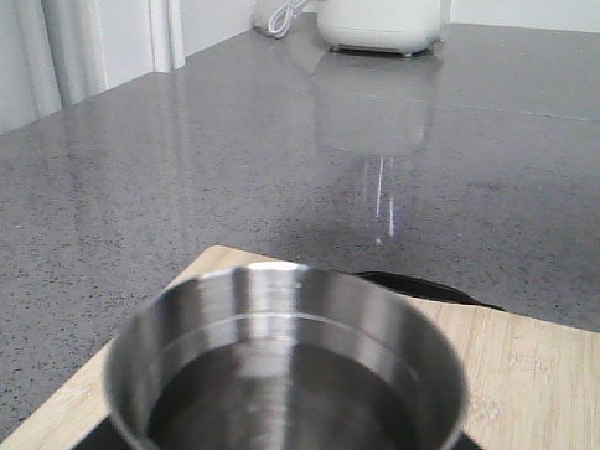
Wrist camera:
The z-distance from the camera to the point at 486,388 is 0.31 m.
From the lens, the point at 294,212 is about 0.51 m away.
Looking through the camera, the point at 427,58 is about 1.00 m away.
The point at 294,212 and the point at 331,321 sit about 0.41 m from each other.
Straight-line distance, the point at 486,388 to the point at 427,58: 0.78 m.
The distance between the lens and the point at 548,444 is 0.28 m.
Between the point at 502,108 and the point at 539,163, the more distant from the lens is the point at 502,108.
